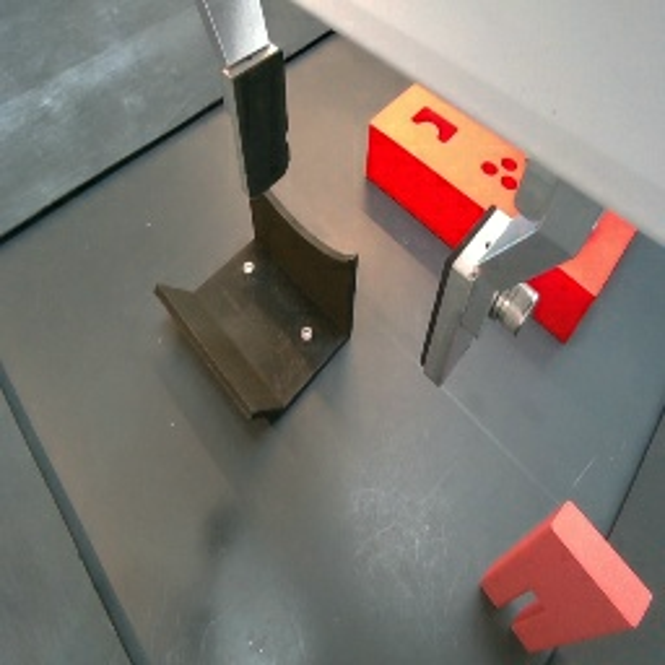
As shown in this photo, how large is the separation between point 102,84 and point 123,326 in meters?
0.217

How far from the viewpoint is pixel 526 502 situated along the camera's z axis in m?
0.286

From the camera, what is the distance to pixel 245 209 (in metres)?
0.412

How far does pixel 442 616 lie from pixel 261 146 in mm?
235

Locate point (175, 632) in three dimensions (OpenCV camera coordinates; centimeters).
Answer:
(-9.3, 14.0, 25.0)

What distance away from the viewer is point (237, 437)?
30.6cm

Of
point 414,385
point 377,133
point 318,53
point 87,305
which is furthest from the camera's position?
point 318,53

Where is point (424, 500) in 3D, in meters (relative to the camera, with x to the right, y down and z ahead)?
(0.071, 0.089, 0.286)

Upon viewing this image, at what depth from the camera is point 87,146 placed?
1.381 ft

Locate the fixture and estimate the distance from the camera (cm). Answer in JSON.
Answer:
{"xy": [261, 326], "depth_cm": 34.1}

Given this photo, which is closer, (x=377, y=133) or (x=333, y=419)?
(x=333, y=419)

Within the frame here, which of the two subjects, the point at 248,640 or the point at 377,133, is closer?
the point at 248,640

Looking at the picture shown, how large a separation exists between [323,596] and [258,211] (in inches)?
9.15

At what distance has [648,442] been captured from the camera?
12.03 inches

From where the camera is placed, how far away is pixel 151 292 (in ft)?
1.198

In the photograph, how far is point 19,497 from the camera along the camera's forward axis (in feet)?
0.859

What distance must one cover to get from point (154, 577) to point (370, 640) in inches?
5.59

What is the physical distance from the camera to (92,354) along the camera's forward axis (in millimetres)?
337
